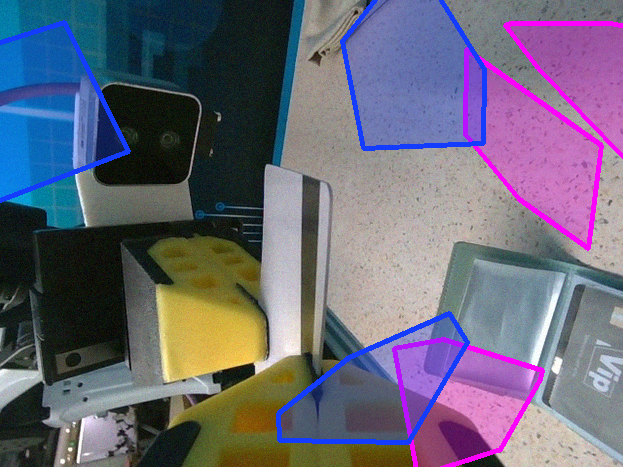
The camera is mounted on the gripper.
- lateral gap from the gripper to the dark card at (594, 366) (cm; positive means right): +16.7
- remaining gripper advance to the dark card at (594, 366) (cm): 10.1
